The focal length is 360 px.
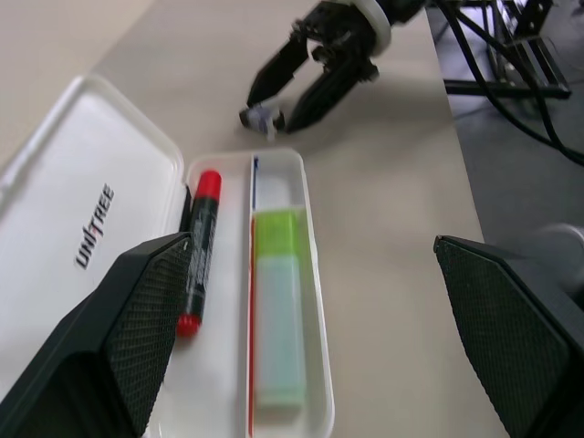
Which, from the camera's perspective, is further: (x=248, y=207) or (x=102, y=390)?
(x=248, y=207)

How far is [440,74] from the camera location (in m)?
0.347

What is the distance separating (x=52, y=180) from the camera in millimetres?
172

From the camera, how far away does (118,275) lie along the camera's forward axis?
7.1 cm

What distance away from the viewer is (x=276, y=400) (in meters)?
0.161

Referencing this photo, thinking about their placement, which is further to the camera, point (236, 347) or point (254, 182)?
point (254, 182)

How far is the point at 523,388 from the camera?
0.066 m

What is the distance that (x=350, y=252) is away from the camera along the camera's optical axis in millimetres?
212

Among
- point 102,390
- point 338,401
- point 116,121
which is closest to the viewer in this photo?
point 102,390

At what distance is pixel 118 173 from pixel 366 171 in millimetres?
163

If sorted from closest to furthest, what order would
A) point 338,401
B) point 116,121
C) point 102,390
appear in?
point 102,390 → point 338,401 → point 116,121

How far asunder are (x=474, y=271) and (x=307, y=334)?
0.370 ft

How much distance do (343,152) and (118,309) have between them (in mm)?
231

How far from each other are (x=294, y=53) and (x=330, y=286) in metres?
0.204

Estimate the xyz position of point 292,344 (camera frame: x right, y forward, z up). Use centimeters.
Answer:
(0.1, 17.5, -6.1)

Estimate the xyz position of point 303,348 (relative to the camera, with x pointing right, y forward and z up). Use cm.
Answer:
(0.6, 17.6, -6.3)

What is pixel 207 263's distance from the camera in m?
0.213

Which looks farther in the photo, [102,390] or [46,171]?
[46,171]

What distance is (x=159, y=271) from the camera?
79mm

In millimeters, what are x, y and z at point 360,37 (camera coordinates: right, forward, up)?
(51, 257, 132)

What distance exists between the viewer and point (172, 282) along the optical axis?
88mm
